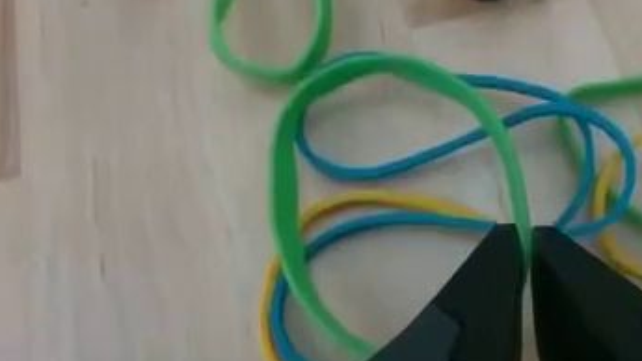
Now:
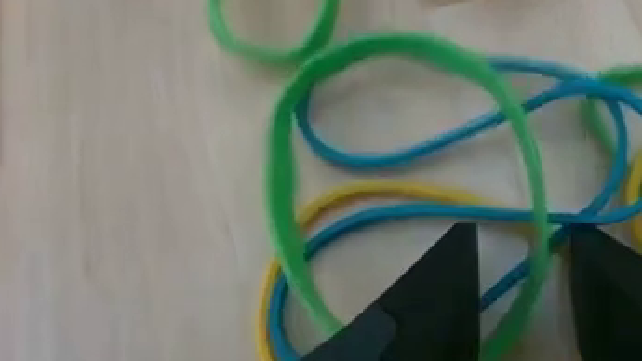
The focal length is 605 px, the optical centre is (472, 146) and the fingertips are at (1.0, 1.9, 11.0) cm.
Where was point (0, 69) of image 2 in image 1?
[17, 88]
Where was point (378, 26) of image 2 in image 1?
[368, 47]
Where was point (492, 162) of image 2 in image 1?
[473, 175]
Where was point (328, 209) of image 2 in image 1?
[321, 217]
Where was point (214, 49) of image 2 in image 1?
[217, 68]
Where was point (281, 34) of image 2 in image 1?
[278, 54]
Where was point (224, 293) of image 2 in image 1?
[227, 294]
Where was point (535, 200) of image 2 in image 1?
[515, 210]
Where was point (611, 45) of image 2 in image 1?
[583, 63]
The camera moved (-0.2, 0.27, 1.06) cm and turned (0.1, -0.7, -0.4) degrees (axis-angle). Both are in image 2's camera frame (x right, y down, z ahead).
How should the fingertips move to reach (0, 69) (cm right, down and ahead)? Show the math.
Same point in image 1: (17, 88)
Lens distortion: small
With the camera's turn undone = (17, 88) rotated by (-0.1, 0.7, 0.4) degrees = (29, 86)
Parallax in x = 29 - 0 = 29 px
Pixels from centre = 29 - 472 = -443 px
Depth = (focal length × move right - pixels from centre × move ahead) / parallax = (605 × (-0.2) - (-443) × 1.06) / 29 = (-121 - (-469.58)) / 29 = 348.58 / 29 = 12.0 cm
Right of the camera = (x - centre x) × depth / focal length = (0 - 472) × 12.0 / 605 = -9.4 cm
Down from the camera = (y - centre y) × depth / focal length = (69 - 146) × 12.0 / 605 = -1.5 cm
Offset = (right, down, depth) - fingertips = (-9.4, -1.5, 12.0) - (1.0, 1.9, 11.0) = (-10.4, -3.4, 1.0) cm
Between the fingers? no
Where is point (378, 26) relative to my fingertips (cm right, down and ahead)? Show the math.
Same point in image 1: (368, 47)
Lens distortion: small
With the camera's turn undone = (368, 47) rotated by (-0.1, 0.7, 0.4) degrees = (376, 48)
Parallax in y = 48 - 26 = 22 px
Pixels from centre = 48 - 146 = -98 px
Depth = (focal length × move down - pixels from centre × move ahead) / parallax = (605 × 0.27 - (-98) × 1.06) / 22 = (163.35 - (-103.88)) / 22 = 267.23 / 22 = 12.1 cm
Right of the camera = (x - centre x) × depth / focal length = (378 - 472) × 12.1 / 605 = -1.9 cm
Down from the camera = (y - centre y) × depth / focal length = (26 - 146) × 12.1 / 605 = -2.4 cm
Offset = (right, down, depth) - fingertips = (-1.9, -2.4, 12.1) - (1.0, 1.9, 11.0) = (-2.9, -4.3, 1.1) cm
Between the fingers? no
